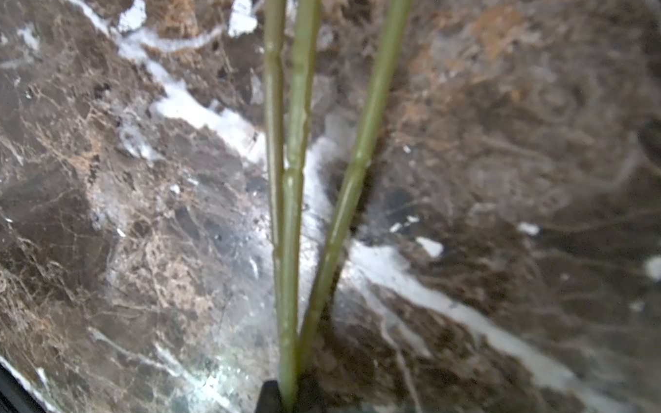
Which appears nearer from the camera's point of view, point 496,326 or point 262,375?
point 496,326

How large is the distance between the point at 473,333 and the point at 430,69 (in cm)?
5.6

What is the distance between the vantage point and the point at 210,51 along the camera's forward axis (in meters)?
0.089

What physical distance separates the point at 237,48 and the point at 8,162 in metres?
0.123

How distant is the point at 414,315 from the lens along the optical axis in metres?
0.083

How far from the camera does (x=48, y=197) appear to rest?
12.1 centimetres

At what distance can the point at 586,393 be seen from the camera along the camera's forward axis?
0.247ft

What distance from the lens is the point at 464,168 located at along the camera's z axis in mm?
75

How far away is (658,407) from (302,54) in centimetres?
10.0

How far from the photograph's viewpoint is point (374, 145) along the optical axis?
0.261 ft

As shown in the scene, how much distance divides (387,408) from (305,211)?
0.176ft

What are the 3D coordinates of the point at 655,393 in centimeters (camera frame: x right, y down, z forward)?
(6.2, 3.4, 7.2)

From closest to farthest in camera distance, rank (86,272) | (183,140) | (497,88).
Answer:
1. (497,88)
2. (183,140)
3. (86,272)

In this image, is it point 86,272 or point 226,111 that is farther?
point 86,272

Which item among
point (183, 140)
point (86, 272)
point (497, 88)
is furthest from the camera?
point (86, 272)

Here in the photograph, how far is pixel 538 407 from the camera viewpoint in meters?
0.079

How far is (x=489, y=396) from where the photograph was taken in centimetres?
8.1

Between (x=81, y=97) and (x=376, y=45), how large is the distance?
0.102 m

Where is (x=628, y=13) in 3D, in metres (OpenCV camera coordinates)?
(0.051, -0.031, 0.064)

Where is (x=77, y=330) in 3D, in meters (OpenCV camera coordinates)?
(-0.110, 0.050, 0.129)

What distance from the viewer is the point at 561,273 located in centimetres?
7.3

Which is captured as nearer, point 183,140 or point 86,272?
point 183,140
